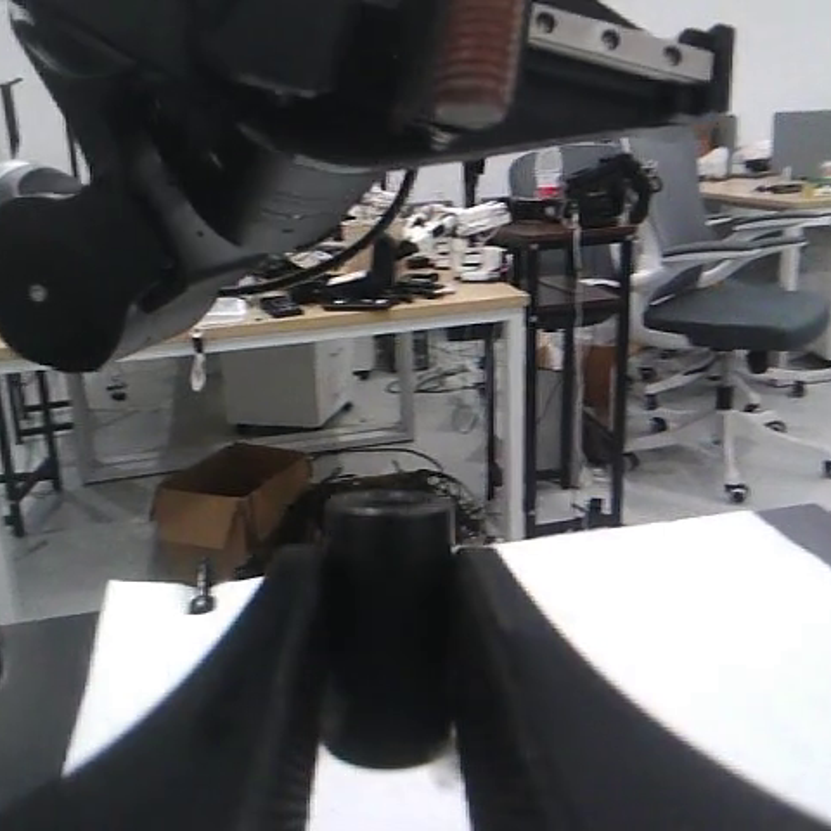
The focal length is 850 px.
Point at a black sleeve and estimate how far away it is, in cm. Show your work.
Pixel: (386, 669)
Opposite edges: (384, 769), (389, 489)
Span in pixels = sqrt((389 - 384)^2 + (769 - 489)^2) = 280 px
Real span ≈ 3.5 cm
Depth = focal length * real span / span in pixels = 850 * 3.5 / 280 = 10.6 cm
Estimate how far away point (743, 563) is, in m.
0.73
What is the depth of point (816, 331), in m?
2.43
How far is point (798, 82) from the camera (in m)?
4.27
